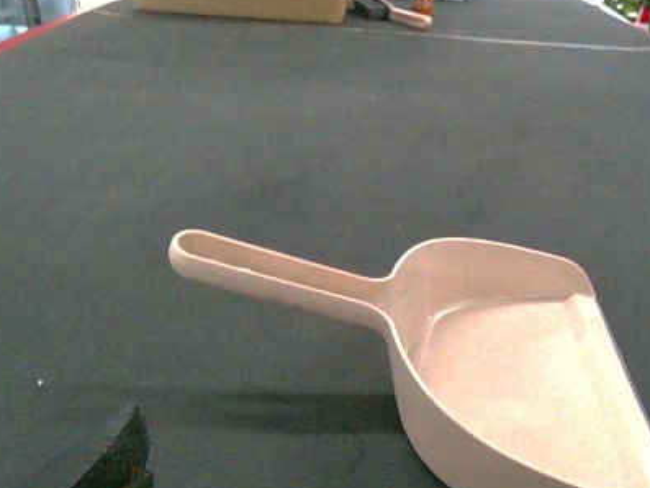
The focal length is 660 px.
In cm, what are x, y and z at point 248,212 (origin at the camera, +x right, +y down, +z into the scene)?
(-7.4, -3.1, 65.6)

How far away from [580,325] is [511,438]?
129 millimetres

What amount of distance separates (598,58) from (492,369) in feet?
3.534

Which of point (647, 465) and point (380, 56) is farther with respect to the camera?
point (380, 56)

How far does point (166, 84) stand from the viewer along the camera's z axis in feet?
3.579

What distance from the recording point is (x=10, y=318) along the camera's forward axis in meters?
0.480

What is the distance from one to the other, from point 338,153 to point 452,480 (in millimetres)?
541

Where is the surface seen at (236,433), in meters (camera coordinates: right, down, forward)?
(-0.051, 0.109, 0.382)

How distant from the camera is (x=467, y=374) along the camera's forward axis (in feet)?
1.366

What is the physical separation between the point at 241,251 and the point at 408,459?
149mm

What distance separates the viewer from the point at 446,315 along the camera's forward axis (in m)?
0.469

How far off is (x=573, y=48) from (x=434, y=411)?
1.268 meters

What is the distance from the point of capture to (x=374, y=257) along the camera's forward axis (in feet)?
1.857

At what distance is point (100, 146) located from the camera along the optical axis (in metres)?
0.824

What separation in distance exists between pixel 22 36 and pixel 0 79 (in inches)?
13.05

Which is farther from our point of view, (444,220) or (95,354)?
(444,220)

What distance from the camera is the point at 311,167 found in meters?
0.768

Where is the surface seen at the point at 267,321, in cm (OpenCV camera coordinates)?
(-4.0, 5.6, 47.6)

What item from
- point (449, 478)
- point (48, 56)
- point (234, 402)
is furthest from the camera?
point (48, 56)

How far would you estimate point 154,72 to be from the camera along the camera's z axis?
1.152m

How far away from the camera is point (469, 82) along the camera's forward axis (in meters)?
1.120

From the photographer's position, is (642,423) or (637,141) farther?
(637,141)

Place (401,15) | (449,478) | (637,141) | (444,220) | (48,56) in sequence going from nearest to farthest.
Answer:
(449,478), (444,220), (637,141), (48,56), (401,15)
